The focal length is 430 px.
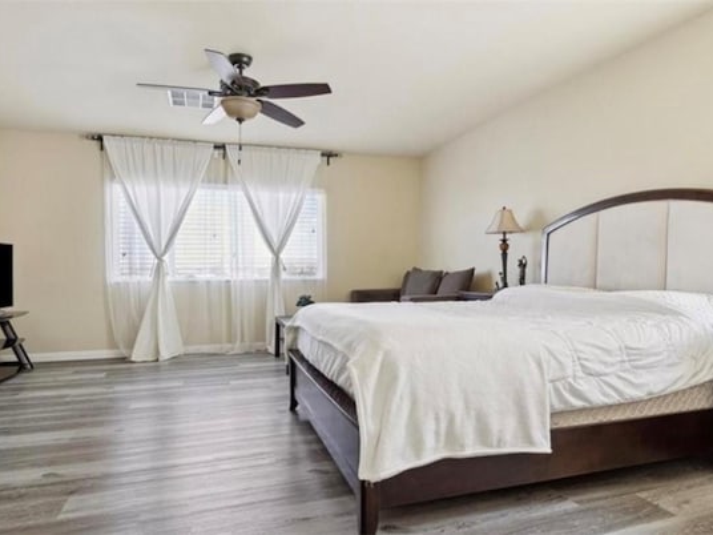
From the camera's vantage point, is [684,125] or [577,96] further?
[577,96]

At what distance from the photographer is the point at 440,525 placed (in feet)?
5.81

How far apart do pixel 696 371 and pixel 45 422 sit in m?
3.83

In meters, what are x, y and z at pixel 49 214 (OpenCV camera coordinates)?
(-3.39, -0.58, 4.62)

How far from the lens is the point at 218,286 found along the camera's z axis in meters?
5.17

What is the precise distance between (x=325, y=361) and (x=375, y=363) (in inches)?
27.8

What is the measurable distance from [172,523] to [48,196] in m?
4.31

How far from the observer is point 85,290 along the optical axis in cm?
472

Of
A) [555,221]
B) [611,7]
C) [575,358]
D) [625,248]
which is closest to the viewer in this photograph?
[575,358]

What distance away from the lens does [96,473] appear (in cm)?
215

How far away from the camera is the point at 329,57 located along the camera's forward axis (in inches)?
119

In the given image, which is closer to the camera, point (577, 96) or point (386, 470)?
point (386, 470)

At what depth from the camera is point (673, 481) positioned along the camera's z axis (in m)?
2.16

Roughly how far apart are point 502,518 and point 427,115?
351cm

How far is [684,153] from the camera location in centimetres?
273

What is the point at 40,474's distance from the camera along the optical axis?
83.5 inches

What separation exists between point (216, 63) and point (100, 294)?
3.47 m

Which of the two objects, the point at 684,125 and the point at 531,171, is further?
the point at 531,171

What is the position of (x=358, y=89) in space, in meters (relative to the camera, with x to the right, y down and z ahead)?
(0.01, -1.48, 3.59)

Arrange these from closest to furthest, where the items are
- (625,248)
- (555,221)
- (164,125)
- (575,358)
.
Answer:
1. (575,358)
2. (625,248)
3. (555,221)
4. (164,125)

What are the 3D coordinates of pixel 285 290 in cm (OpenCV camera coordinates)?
(-91, 30, 545)

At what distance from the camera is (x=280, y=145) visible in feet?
17.3

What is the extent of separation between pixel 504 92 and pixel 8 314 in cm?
491
